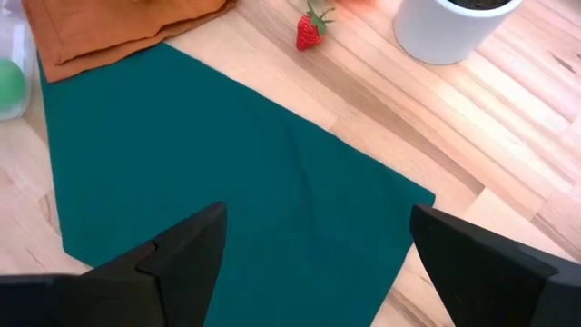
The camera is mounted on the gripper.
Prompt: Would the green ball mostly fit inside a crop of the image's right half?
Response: no

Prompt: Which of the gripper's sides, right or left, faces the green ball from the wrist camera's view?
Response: left

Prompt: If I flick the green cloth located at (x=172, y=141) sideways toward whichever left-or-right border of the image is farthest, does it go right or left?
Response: right

